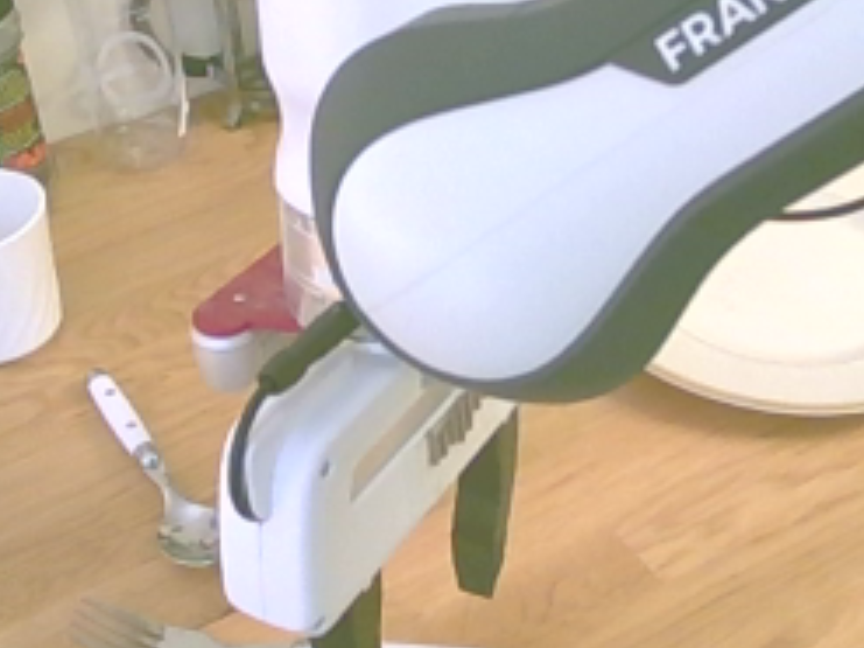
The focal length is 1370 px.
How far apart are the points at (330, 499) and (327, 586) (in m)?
0.032
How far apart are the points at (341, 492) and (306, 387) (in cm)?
3.5
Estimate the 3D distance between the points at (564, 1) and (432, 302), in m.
0.073
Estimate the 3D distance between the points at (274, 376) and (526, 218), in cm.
14.8
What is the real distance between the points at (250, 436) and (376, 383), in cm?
5.0
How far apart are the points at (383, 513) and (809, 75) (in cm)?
25.1
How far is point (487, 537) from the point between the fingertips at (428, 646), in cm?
5.0
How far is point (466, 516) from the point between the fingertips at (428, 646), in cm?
5.5
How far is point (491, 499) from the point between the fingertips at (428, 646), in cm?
6.5
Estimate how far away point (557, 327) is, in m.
0.300
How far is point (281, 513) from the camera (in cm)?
41.5
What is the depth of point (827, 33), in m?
0.260
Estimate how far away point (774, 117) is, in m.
0.270
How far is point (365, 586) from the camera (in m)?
0.476
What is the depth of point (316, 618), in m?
0.434
